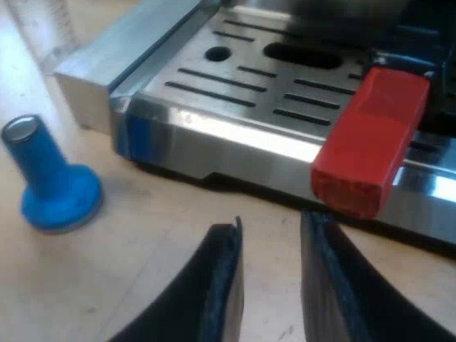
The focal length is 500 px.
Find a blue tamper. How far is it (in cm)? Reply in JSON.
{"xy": [53, 182], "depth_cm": 30.5}
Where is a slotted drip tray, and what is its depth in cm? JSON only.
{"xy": [246, 72], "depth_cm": 33.0}
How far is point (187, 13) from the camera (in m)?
0.40
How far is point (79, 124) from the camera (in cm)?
39.3
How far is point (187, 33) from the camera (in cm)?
37.5
